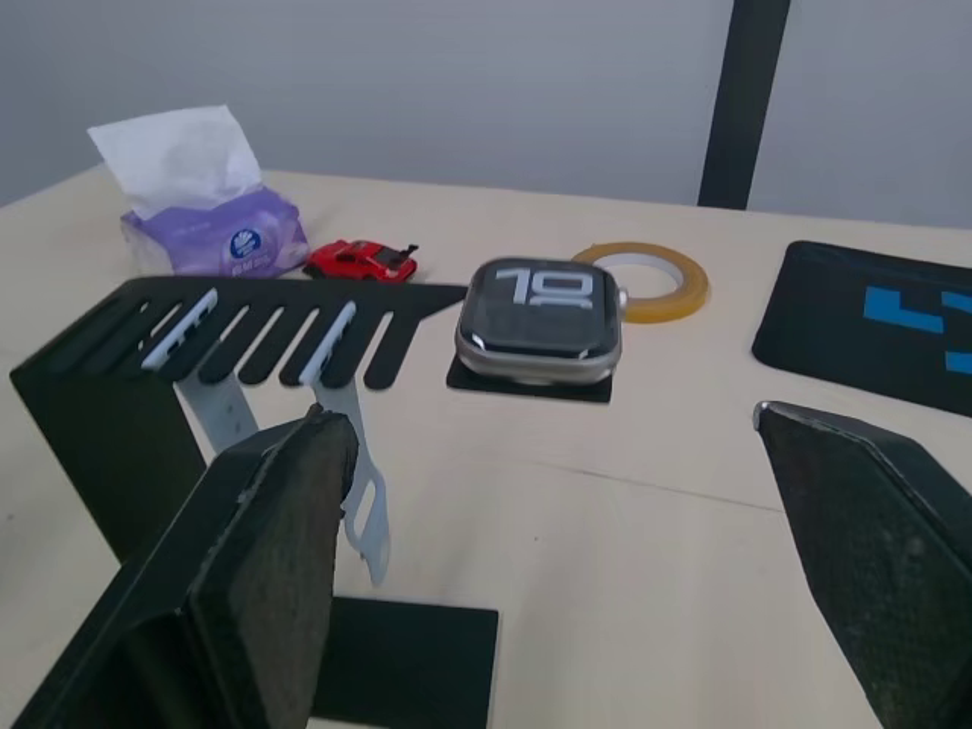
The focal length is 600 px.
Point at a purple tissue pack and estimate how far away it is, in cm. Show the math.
Position in the image: (251, 236)
Edge pixels: (135, 257), (299, 226)
Size in pixels = √((299 − 135)² + (257 − 226)²) = 167 px
Real size ≈ 13.6 cm
Distance = focal length × real size ÷ size in pixels = 600 × 13.6 ÷ 167 = 48.9 cm
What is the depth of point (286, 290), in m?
0.162
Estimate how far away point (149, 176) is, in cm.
46.7
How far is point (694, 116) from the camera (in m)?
0.680
